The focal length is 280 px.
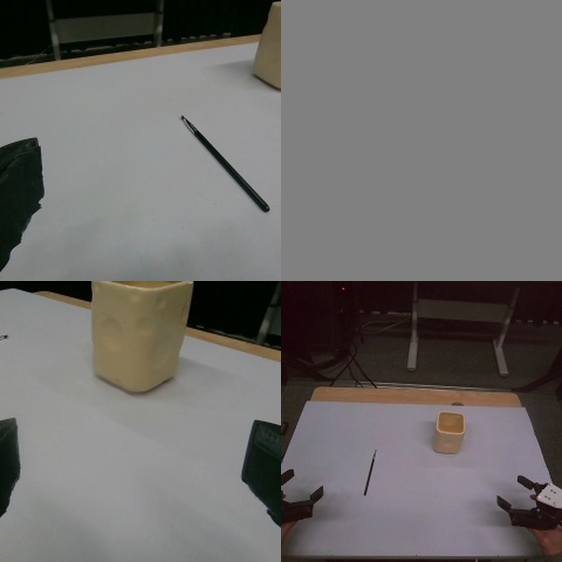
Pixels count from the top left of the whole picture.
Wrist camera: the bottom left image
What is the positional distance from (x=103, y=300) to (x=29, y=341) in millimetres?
194

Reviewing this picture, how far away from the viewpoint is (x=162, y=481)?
215mm

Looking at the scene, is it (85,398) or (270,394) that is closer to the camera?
(85,398)

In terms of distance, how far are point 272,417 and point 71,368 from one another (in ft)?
0.769

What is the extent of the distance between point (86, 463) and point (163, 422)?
3.58 inches

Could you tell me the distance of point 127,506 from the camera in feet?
0.634

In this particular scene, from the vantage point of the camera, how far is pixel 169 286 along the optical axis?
250mm

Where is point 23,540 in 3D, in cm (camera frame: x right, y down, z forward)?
(-7.3, 7.5, 16.4)

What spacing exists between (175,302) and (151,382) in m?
0.081

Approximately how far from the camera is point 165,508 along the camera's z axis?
0.196 metres

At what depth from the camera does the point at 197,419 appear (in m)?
0.282

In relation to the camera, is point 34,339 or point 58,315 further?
point 58,315

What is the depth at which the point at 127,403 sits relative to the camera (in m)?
0.294

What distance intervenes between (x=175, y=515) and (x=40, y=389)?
7.94 inches

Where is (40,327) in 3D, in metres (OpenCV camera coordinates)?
(-0.170, -0.161, 0.451)

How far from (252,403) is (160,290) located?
0.157 m

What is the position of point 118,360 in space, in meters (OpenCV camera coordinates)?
(-0.024, -0.064, 0.286)

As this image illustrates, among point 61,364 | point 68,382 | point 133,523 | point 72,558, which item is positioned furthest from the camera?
point 61,364

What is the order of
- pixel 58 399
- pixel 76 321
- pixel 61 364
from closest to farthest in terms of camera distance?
pixel 58 399, pixel 61 364, pixel 76 321

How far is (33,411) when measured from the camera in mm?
267

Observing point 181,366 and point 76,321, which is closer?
point 181,366

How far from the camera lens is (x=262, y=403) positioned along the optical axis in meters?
0.317

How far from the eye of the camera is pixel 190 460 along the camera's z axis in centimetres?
23.6
